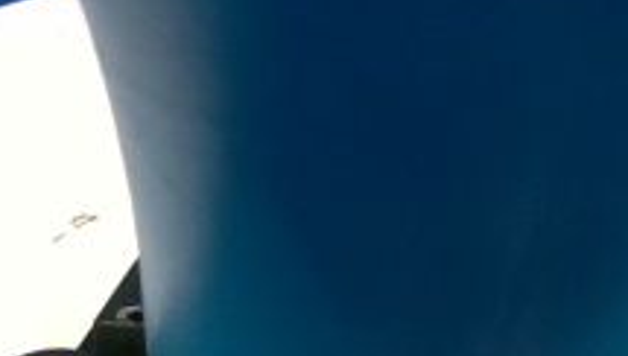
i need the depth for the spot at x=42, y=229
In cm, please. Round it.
Approx. 20 cm.

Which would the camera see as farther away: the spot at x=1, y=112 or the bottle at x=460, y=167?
The spot at x=1, y=112.

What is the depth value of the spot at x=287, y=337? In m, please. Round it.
Approx. 0.05 m.

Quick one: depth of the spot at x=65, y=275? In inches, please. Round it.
Approx. 7 in.

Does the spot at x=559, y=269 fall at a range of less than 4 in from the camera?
Yes.

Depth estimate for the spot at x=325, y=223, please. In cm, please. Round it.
Approx. 5 cm.

